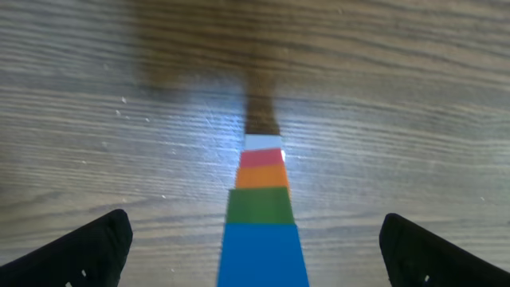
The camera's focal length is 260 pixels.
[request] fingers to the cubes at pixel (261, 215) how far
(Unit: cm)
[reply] 0.5 cm
